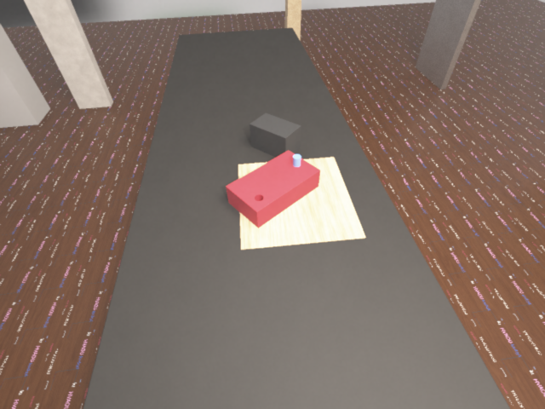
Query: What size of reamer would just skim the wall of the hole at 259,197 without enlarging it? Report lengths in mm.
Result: 18 millimetres
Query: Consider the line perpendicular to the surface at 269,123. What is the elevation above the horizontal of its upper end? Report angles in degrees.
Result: 90 degrees
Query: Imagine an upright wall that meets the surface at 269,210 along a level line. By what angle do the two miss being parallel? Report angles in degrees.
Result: 1 degree
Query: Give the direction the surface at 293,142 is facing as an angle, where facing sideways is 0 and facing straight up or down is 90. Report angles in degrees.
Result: 0 degrees
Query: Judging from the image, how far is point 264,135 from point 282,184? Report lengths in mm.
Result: 179 millimetres
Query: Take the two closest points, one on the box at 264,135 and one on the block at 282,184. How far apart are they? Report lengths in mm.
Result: 20 millimetres
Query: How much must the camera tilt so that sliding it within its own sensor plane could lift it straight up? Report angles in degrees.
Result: 46 degrees
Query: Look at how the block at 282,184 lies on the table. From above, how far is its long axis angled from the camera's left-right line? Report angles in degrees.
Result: 42 degrees
